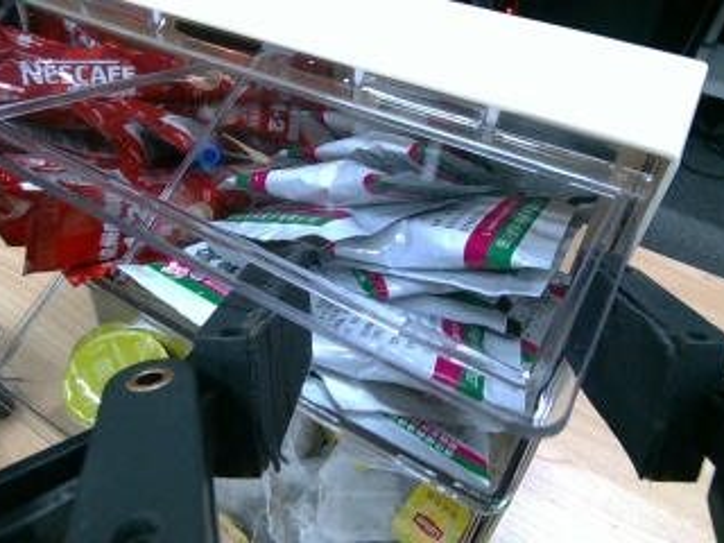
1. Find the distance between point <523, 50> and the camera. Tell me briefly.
Approximately 14.2 centimeters.
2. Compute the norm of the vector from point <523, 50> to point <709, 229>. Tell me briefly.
Around 160.6 centimeters, point to point.
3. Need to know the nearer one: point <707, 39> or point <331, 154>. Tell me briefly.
Going with point <331, 154>.
